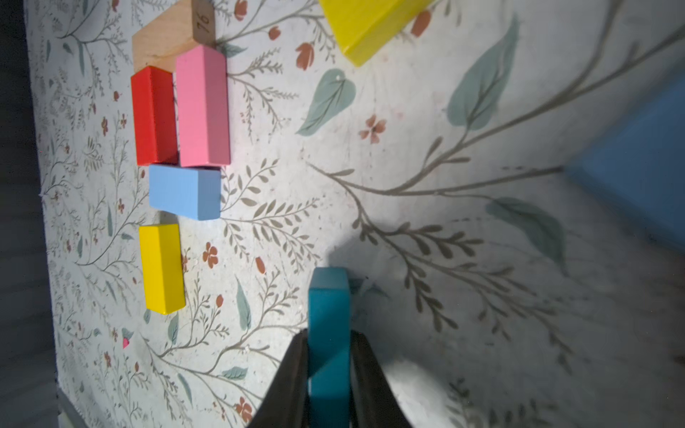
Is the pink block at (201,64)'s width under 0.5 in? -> no
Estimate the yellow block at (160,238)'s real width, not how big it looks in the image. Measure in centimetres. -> 3 cm
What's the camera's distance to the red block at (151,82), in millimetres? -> 162 mm
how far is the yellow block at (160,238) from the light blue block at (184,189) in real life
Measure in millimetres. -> 50 mm
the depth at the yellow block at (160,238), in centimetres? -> 17 cm
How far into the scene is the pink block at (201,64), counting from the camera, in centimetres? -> 13 cm
